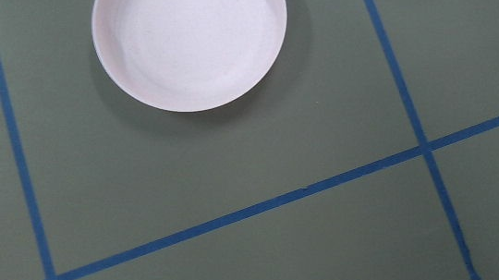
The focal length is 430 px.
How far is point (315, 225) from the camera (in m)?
0.444
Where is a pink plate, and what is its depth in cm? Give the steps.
Location: (189, 18)
Opposite edges: (91, 19), (286, 19)
Apparent size = 286 − 91 = 195 px
Real size ≈ 20.1 cm
Distance from the camera = focal length × real size ÷ apparent size = 430 × 20.1 ÷ 195 = 44.3 cm
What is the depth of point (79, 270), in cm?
43.2
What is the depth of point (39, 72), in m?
0.458
